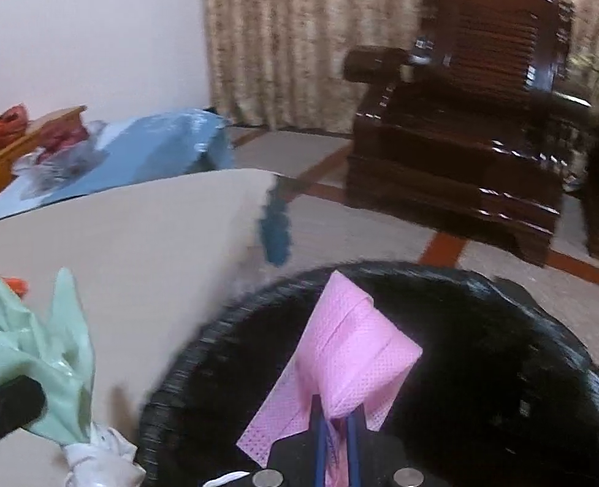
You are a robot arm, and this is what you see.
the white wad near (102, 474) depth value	12.0 cm.
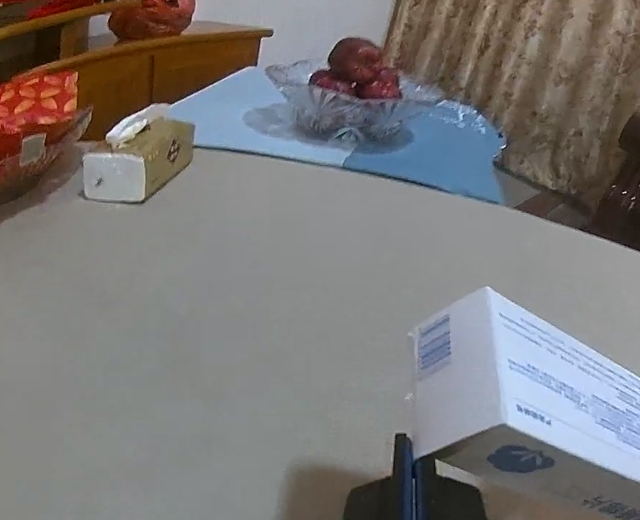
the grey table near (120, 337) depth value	29.4 cm.
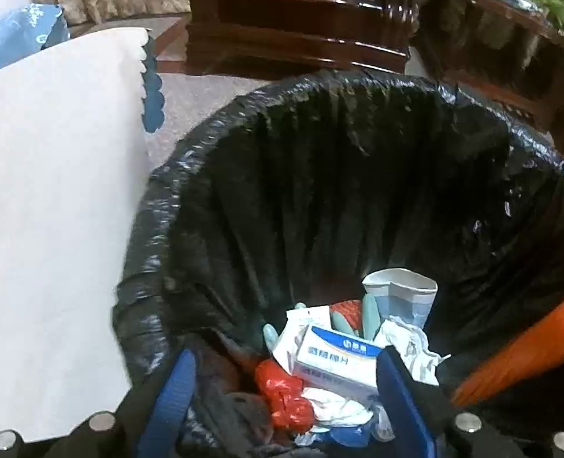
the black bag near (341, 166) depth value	29.5 cm.
